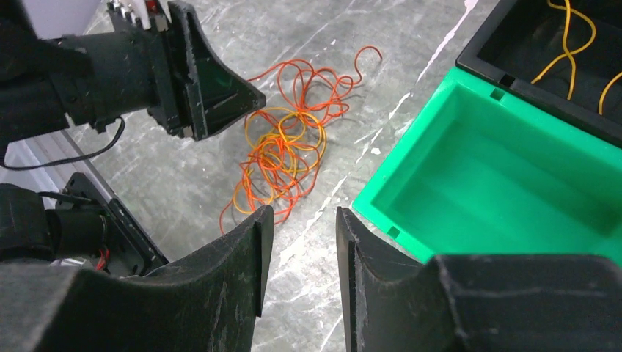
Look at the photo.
point (568,194) range from camera (centimetres) ... 24.4
distance from camera to point (573,97) (centimetres) ... 25.0
depth reading for point (353,166) (centimetres) ... 31.5
depth offset point (343,143) relative to point (550,103) (centimetres) ... 13.2
range delta point (104,182) minus point (542,31) (centimetres) ... 18.6
Distance (point (353,166), point (568,194)) (centimetres) ... 17.5
